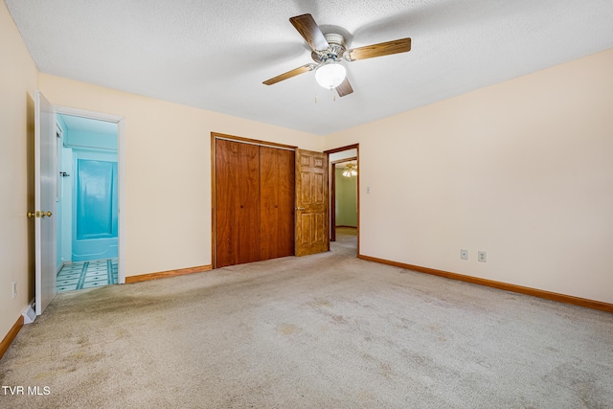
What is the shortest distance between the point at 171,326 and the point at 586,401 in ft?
8.74

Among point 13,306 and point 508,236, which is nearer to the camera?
point 13,306

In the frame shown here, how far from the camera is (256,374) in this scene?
58.4 inches

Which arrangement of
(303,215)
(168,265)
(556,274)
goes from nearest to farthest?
(556,274) < (168,265) < (303,215)

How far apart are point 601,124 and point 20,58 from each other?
5255 mm

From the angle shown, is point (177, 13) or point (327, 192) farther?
point (327, 192)

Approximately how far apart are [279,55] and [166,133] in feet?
6.80

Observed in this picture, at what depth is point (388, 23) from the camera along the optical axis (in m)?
1.97

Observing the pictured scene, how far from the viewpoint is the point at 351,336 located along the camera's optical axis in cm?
190

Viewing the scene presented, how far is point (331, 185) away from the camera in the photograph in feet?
23.2

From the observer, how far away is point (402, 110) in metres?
3.88

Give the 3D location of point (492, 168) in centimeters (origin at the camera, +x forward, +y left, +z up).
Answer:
(302, -225, 44)

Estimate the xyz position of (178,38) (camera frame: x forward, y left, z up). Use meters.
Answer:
(2.14, 1.09, 1.42)

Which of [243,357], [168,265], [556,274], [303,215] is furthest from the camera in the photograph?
[303,215]

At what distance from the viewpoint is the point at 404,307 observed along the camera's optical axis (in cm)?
243

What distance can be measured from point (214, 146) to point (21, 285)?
2.59 metres

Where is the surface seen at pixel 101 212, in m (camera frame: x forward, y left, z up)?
(5.30, 4.35, -0.16)

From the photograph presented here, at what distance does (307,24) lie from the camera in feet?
5.30

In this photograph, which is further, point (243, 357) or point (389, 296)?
point (389, 296)

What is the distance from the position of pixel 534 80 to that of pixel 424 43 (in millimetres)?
1532

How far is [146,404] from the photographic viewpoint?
49.1 inches

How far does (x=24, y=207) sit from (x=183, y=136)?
1.89 metres

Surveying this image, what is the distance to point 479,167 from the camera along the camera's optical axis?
123 inches
